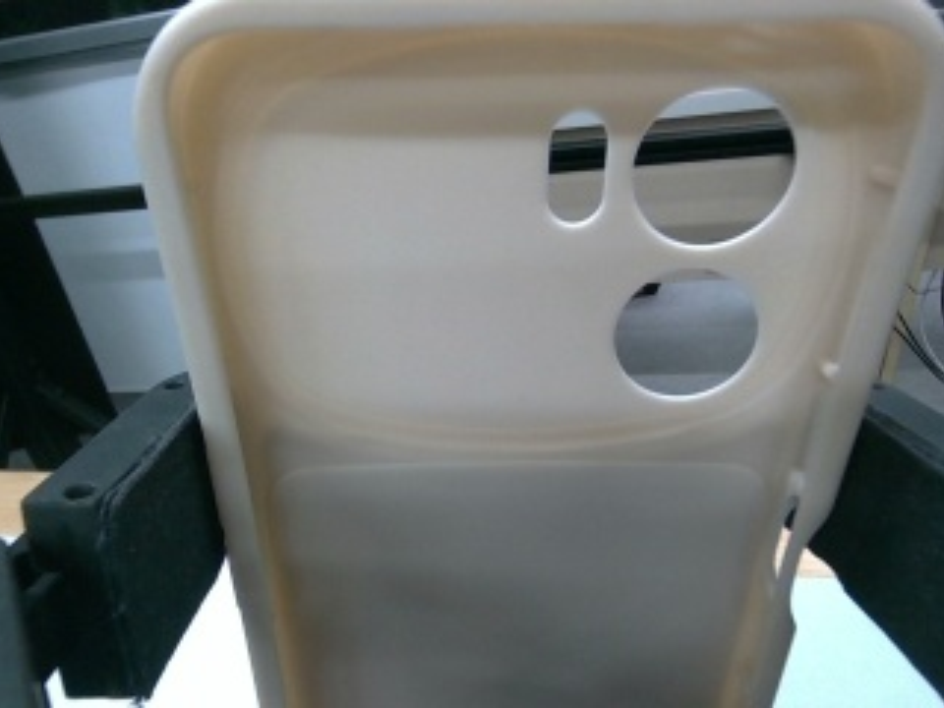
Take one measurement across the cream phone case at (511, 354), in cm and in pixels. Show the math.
True size ≈ 7.7 cm
Edge pixels: (187, 354), (880, 354)
Apparent size = 880 - 187 = 693 px
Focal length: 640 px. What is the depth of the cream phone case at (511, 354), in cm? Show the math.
Depth = focal length * true size / apparent size = 640 * 7.7 / 693 = 7.1 cm
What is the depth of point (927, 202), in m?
0.062
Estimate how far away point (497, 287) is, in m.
0.071
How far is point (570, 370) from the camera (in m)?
0.074
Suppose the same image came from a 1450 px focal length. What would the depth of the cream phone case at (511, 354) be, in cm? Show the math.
Depth = focal length * true size / apparent size = 1450 * 7.7 / 693 = 16.1 cm
